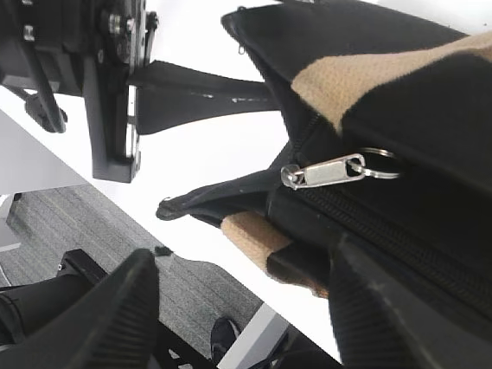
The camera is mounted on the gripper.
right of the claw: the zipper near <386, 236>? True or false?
true
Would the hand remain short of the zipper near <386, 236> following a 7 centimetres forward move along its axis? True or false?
false
